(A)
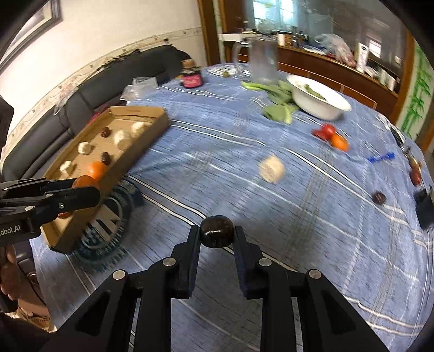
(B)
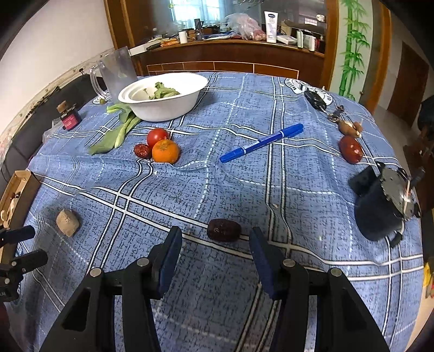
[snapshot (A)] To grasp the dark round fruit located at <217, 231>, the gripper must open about 1 in.
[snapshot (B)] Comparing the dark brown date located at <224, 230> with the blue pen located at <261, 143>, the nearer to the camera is the dark brown date.
